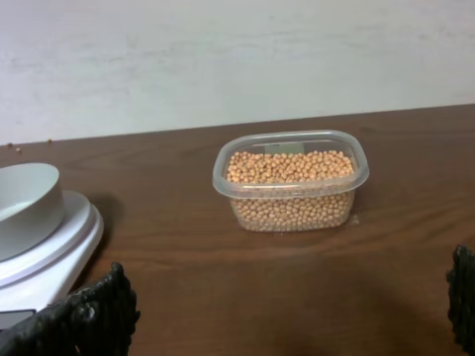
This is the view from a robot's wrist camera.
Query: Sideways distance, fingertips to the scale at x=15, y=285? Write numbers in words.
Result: Twenty-four centimetres left
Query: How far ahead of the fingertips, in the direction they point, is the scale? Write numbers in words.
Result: Fifteen centimetres
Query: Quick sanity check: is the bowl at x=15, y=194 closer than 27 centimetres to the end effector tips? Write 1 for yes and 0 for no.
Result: 0
